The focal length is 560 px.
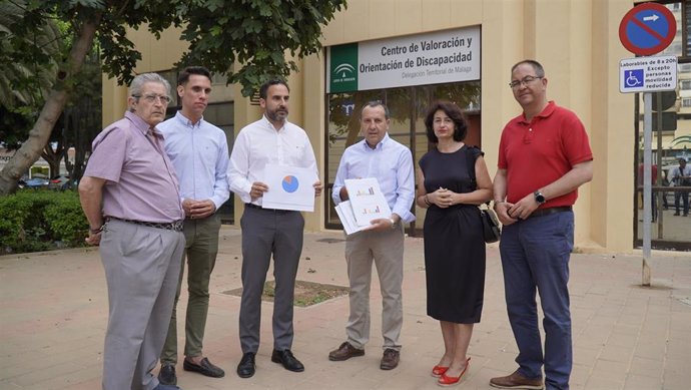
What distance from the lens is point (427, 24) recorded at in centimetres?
1121

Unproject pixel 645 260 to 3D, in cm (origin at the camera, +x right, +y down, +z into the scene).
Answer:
(382, 83, 716)

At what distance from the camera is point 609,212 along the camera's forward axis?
9.83m

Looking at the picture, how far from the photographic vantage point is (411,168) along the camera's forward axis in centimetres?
442

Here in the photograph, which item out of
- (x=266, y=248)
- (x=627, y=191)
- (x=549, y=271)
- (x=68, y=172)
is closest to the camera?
(x=549, y=271)

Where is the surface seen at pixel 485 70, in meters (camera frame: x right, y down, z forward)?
(2.61, -2.32, 10.52)

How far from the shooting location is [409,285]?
7.21 m

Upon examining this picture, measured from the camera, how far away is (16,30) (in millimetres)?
9344

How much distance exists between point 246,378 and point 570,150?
2.65 metres

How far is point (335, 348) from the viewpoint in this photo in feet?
15.3

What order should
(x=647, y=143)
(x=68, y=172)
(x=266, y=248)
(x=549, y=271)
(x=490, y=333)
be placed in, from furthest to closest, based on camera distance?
(x=68, y=172), (x=647, y=143), (x=490, y=333), (x=266, y=248), (x=549, y=271)

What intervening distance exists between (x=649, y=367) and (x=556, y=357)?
1184 mm

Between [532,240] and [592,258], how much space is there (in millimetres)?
6597

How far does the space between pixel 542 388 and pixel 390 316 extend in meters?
1.17

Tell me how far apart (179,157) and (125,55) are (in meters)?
8.46

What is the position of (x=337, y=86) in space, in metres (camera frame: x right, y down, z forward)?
(-0.17, -2.46, 12.79)

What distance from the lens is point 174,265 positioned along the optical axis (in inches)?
135

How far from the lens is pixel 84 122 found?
28.8 meters

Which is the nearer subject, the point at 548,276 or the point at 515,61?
the point at 548,276

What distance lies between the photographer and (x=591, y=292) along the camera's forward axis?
6.75m

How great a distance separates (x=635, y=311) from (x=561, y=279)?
9.74 feet

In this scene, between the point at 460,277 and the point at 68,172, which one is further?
the point at 68,172

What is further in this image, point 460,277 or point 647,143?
point 647,143
